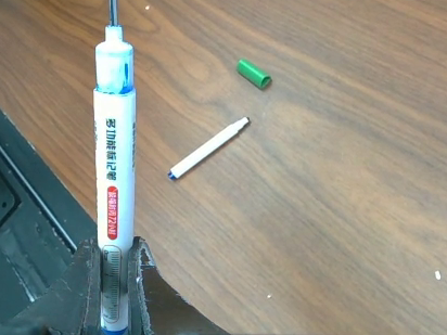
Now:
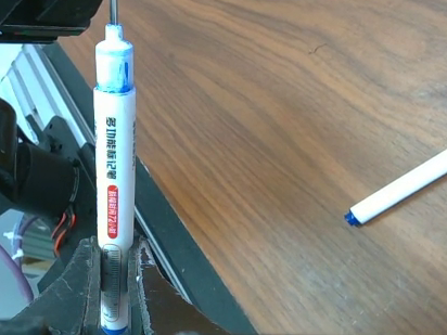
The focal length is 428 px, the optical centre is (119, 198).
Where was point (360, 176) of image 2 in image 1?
[176, 150]
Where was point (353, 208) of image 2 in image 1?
[172, 169]
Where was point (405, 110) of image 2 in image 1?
[198, 111]
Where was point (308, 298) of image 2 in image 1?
[148, 225]
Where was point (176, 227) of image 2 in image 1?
[59, 189]
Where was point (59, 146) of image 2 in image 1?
out of view
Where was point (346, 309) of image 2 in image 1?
[169, 229]
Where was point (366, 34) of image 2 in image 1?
[178, 62]
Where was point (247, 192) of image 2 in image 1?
hidden
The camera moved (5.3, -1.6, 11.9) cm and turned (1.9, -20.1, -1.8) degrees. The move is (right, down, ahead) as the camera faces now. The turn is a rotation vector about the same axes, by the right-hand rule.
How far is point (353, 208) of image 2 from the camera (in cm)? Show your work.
Same point in image 1: (172, 169)
Lens distortion: small
With the camera's turn undone = (172, 169) rotated by (-1.9, 20.1, 1.8) degrees = (339, 185)
Parallax in y = 185 − 208 = -23 px
Pixels from centre = 185 − 198 = -13 px
Depth = (focal length × move down − pixels from centre × move ahead) / parallax = (428 × (-1.6) − (-13) × 11.9) / (-23) = (-684.8 − (-154.7)) / (-23) = -530.1 / (-23) = 23.0 cm
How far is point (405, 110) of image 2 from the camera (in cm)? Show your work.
Same point in image 1: (198, 111)
Lens distortion: too large to triangulate
Depth by eye ≈ 22.7 cm
